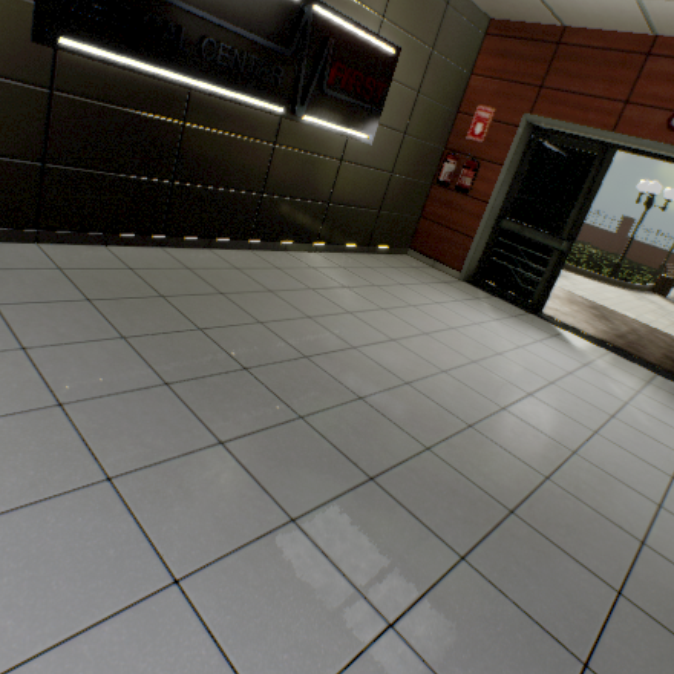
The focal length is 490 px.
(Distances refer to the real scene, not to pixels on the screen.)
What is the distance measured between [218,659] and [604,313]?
774cm

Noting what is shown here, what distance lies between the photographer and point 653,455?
3.50 metres

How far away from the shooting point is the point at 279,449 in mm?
2328

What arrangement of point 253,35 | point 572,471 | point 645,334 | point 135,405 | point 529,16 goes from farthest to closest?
point 645,334, point 529,16, point 253,35, point 572,471, point 135,405

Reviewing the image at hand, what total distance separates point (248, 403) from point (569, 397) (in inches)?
108

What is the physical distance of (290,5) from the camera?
400 centimetres

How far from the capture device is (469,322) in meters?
5.09

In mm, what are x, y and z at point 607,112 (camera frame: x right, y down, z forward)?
(3055, -2549, 5354)

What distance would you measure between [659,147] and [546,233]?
1.48 metres

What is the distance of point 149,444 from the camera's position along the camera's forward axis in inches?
82.5

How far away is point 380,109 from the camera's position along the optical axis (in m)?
5.38

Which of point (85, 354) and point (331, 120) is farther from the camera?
point (331, 120)

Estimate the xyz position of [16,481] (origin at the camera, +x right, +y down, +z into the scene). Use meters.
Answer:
(-1.11, 0.49, 1.74)

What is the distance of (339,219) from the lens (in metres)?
5.87

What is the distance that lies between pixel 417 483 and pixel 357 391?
0.78 metres

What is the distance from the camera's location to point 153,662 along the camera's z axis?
1384 millimetres

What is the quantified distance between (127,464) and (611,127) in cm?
591

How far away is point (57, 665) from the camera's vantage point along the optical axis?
1309mm

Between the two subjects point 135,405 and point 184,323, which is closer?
point 135,405

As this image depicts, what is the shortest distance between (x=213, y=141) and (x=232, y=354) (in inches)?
88.4

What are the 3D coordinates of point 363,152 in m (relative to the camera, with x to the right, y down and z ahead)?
(0.31, -2.19, 5.60)

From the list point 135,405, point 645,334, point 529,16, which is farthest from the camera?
point 645,334

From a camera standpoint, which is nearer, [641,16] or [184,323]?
[184,323]
